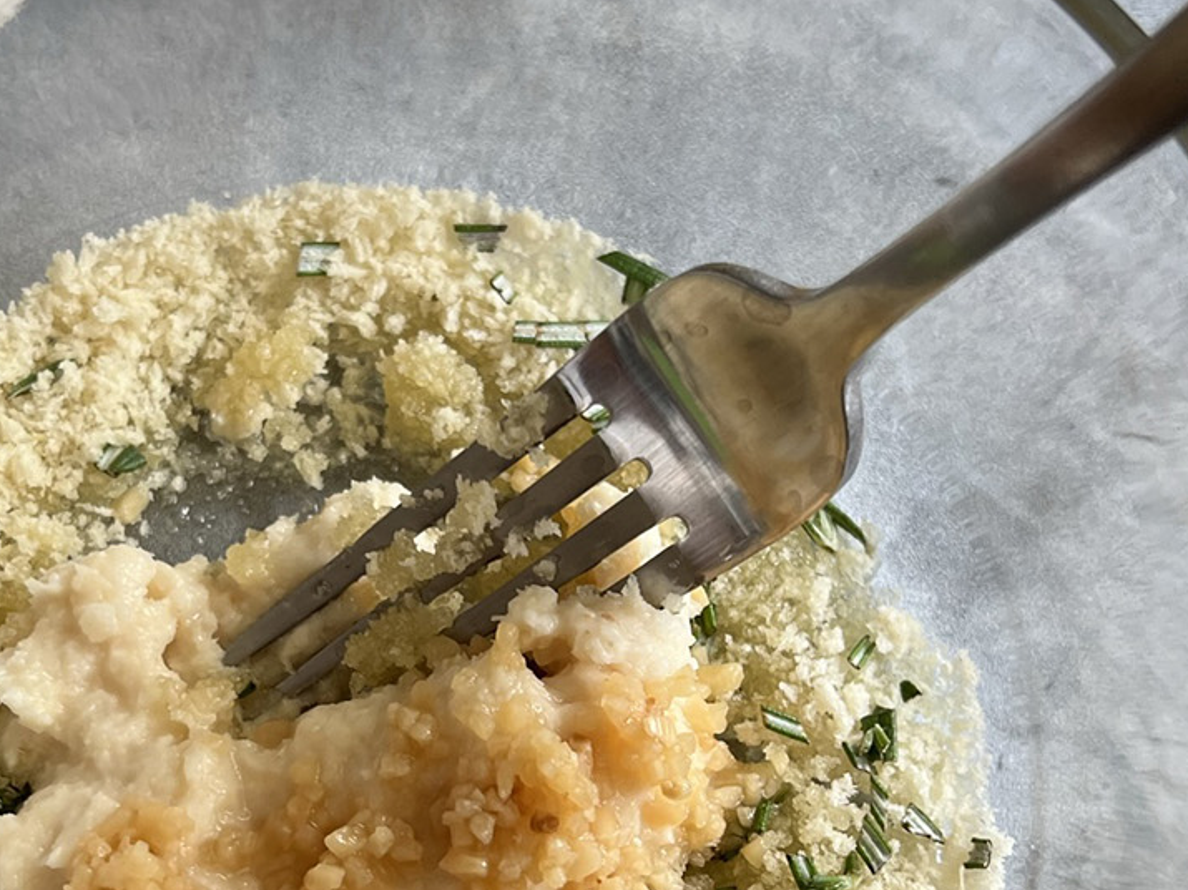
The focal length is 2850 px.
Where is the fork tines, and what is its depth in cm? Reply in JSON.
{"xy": [495, 540], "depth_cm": 30.9}
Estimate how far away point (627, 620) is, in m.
0.299
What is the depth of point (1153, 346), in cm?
31.6
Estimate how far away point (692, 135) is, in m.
0.338
